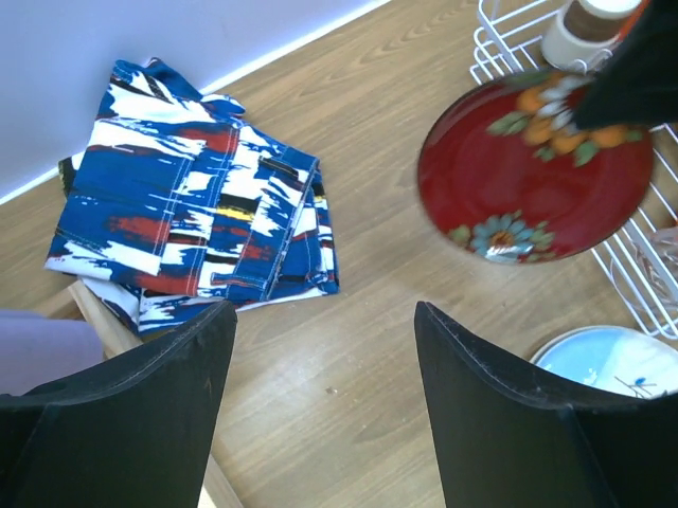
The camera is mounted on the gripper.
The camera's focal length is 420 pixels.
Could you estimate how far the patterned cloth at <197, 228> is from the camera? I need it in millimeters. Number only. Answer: 440
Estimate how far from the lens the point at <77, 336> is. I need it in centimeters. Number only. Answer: 32.8
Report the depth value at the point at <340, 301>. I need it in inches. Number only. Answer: 18.4
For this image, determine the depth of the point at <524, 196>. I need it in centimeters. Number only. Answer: 32.3
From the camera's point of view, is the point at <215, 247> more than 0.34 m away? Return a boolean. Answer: true
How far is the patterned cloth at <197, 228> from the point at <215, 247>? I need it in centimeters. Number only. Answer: 2.7
